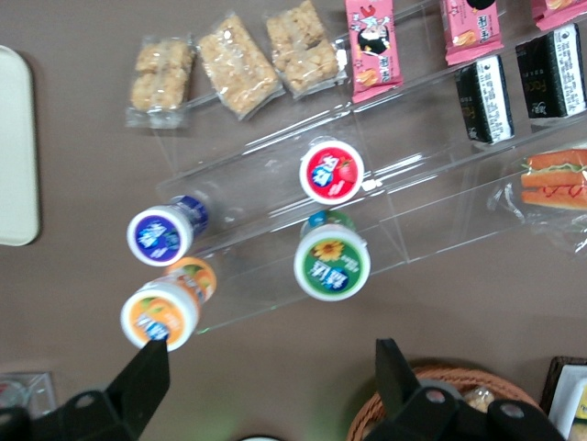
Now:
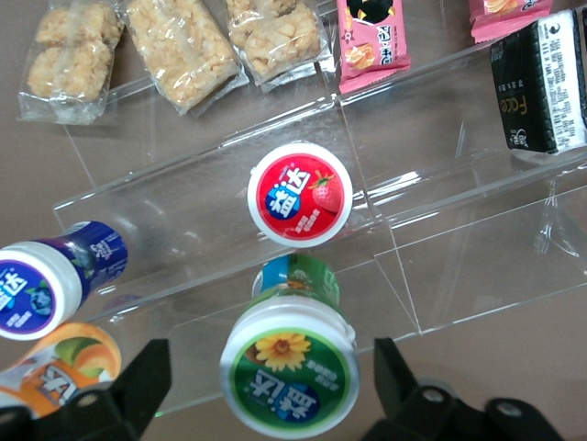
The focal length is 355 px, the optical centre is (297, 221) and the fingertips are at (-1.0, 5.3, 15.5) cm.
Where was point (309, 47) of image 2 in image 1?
[331, 71]
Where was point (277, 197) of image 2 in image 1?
[318, 174]
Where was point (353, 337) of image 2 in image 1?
[365, 244]
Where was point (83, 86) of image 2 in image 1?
[171, 101]
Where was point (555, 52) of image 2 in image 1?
[488, 81]
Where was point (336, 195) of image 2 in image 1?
[353, 171]
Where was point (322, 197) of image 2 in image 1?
[345, 173]
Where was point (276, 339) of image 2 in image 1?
[325, 244]
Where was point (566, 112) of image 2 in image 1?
[497, 117]
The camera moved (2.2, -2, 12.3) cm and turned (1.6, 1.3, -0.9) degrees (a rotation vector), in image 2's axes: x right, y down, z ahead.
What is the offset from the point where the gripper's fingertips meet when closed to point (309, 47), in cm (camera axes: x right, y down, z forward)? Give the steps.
Same point in image 1: (331, 71)
Lens distortion: small
With the camera's turn undone = (331, 71) rotated by (-1.6, -1.3, 0.9) degrees = (325, 83)
Parallax in y = 83 − 47 = 36 px
Pixels from centre = 83 − 221 = -138 px
Depth = (focal length × move down − pixels from centre × move ahead) / parallax = (355 × (-2) − (-138) × 12.3) / 36 = (-710 − (-1697.4)) / 36 = 987.4 / 36 = 27.4 cm
Right of the camera = (x − centre x) × depth / focal length = (309 − 297) × 27.4 / 355 = 0.9 cm
Down from the camera = (y − centre y) × depth / focal length = (47 − 221) × 27.4 / 355 = -13.4 cm
From the fingertips = (right, down, depth) − fingertips = (0.9, -13.4, 27.4) − (-1.0, 5.3, 15.5) = (1.9, -18.7, 11.9) cm
Between the fingers? no
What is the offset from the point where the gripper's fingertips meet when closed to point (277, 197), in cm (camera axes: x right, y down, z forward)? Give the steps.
Same point in image 1: (318, 174)
Lens distortion: small
With the camera's turn undone = (318, 174) rotated by (-1.6, -1.3, 0.9) degrees = (311, 184)
Parallax in x = 311 − 277 = 34 px
Pixels from centre = 311 − 297 = 14 px
Depth = (focal length × move right − pixels from centre × move ahead) / parallax = (355 × 2.2 − 14 × 12.3) / 34 = (781 − 172.2) / 34 = 608.8 / 34 = 17.9 cm
Right of the camera = (x − centre x) × depth / focal length = (277 − 297) × 17.9 / 355 = -1.0 cm
Down from the camera = (y − centre y) × depth / focal length = (197 − 221) × 17.9 / 355 = -1.2 cm
From the fingertips = (right, down, depth) − fingertips = (-1.0, -1.2, 17.9) − (-1.0, 5.3, 15.5) = (0.0, -6.5, 2.4) cm
Between the fingers? no
